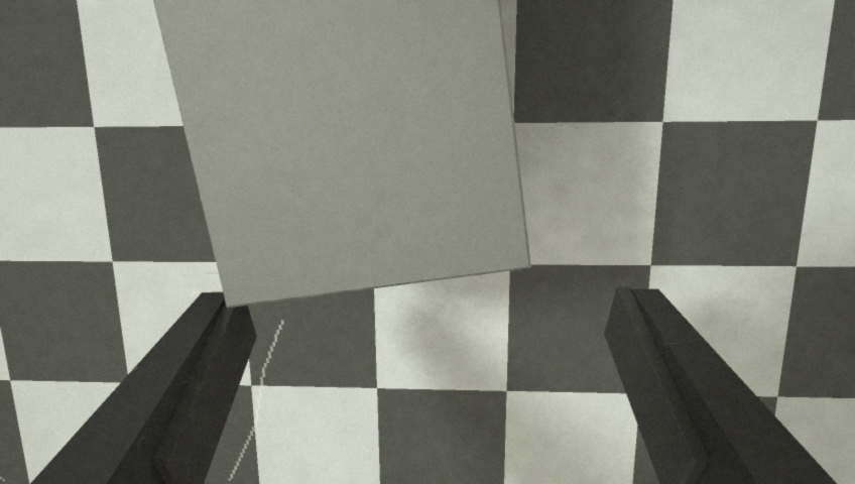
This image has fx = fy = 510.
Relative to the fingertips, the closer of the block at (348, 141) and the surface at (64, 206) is the block at (348, 141).
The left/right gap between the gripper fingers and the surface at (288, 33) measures 2 centimetres left.
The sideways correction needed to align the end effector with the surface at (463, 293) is 1 centimetre right.
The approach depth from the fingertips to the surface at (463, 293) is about 3 centimetres.
